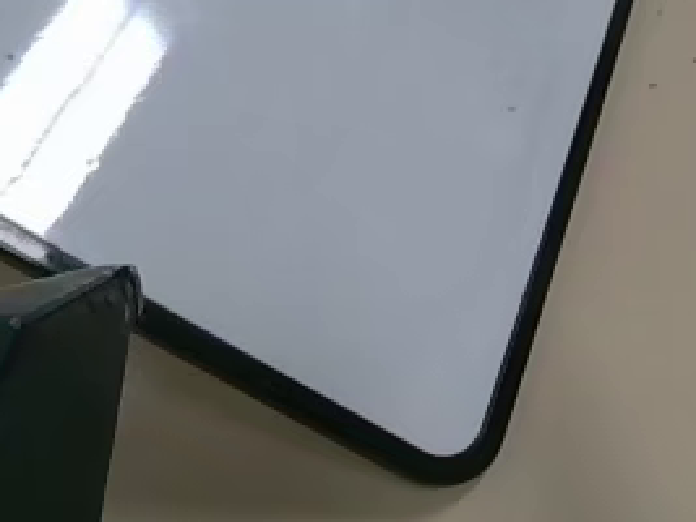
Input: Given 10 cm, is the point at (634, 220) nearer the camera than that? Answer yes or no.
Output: no
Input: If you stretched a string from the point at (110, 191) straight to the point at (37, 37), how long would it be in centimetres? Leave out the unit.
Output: 2.9
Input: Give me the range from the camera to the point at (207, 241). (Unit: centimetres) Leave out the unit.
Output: 16.7
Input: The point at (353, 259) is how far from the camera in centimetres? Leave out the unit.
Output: 17.6
